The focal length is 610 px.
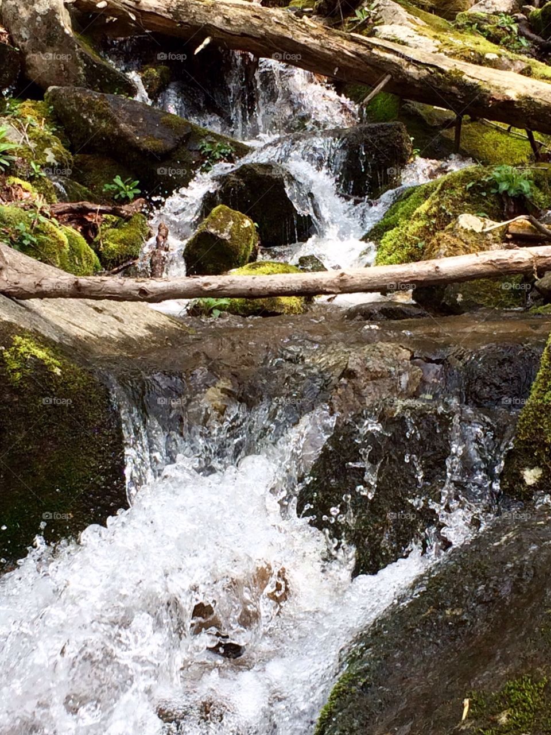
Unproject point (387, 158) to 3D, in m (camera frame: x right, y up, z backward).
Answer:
(2.04, 3.79, -11.10)

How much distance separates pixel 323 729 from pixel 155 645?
54.8 inches

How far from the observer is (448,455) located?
4074mm

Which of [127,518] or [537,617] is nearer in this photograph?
[537,617]

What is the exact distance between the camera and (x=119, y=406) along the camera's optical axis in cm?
451

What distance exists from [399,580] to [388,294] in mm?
5213

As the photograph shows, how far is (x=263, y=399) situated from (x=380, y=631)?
241 cm

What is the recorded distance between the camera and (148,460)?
4.61 meters

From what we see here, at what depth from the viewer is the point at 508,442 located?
3953 mm

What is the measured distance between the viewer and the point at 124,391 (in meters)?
4.60

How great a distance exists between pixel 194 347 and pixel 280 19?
311 inches

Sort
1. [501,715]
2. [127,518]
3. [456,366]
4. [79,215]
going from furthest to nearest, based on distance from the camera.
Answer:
[79,215] → [456,366] → [127,518] → [501,715]

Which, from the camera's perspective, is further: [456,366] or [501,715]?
[456,366]

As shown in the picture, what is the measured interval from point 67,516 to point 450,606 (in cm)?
258

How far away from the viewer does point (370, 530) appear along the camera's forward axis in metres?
3.91

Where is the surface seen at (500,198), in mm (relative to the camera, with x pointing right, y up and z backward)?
(3071, 2310, -8344)

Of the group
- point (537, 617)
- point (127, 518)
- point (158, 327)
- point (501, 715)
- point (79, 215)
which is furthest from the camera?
point (79, 215)

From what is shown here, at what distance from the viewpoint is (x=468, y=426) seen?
13.6 ft

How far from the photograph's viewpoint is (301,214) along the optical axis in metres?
10.3

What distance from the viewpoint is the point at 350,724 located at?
7.52ft

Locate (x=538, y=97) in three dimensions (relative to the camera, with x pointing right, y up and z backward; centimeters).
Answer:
(425, 437, -988)

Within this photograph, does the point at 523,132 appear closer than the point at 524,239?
No

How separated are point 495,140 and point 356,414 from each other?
10976 millimetres
